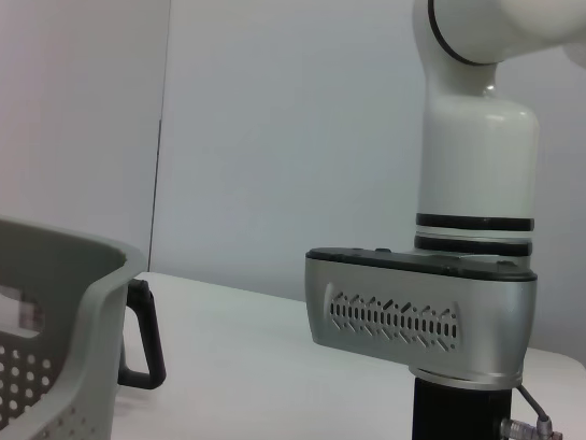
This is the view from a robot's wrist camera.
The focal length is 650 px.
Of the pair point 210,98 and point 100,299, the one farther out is point 210,98.
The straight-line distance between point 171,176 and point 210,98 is 0.122 m.
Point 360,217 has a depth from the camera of 0.887 m.
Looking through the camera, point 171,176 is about 0.911 m away.
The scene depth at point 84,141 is 0.726 m.
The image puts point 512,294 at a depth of 0.306 m.
